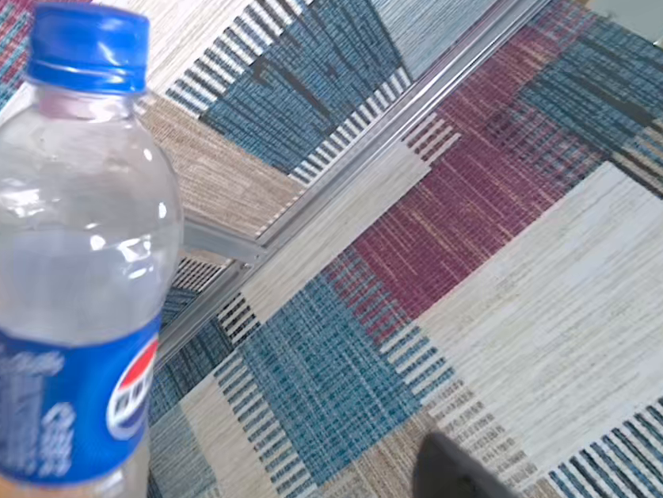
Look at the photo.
Q: How far does the camera sit from the surface at (657, 430)? (Unit: cm)
A: 75.5 cm
Q: How far does the camera sit from the surface at (490, 266)? (Unit: cm)
A: 82.1 cm
Q: How far does the camera sit from the surface at (190, 284)? (Unit: cm)
A: 88.7 cm
Q: How far does the camera sit from the surface at (472, 257)? (Unit: cm)
A: 82.9 cm
Q: How far does the camera sit from the surface at (282, 493)? (Unit: cm)
A: 87.7 cm
Q: How far does the camera sit from the surface at (257, 97)? (Unit: cm)
A: 60.9 cm
Q: Tell me how far into the scene the surface at (641, 63) sits, measured from the camera. (Unit: cm)
A: 79.3 cm
